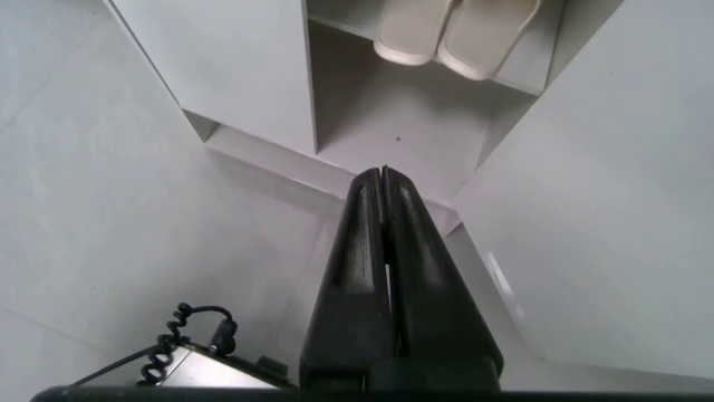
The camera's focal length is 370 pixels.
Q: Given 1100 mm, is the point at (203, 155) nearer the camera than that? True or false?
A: true
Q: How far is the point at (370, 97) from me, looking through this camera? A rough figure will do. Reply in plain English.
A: 704 mm, roughly.
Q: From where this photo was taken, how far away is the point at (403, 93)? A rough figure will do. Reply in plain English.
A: Roughly 707 mm from the viewpoint.
